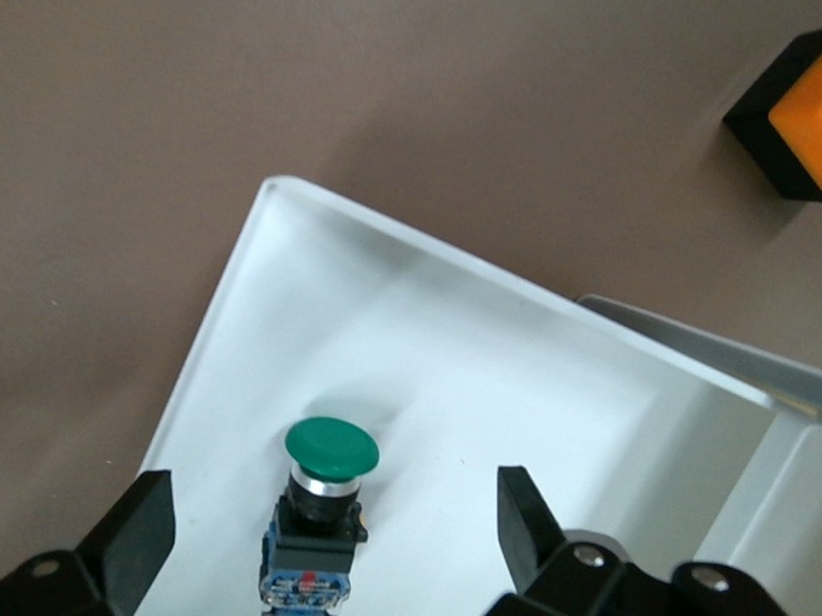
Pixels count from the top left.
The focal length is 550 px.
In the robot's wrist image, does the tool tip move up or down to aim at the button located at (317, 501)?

down

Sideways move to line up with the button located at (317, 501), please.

left by 1.0 cm

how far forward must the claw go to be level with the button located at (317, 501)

4.6 cm

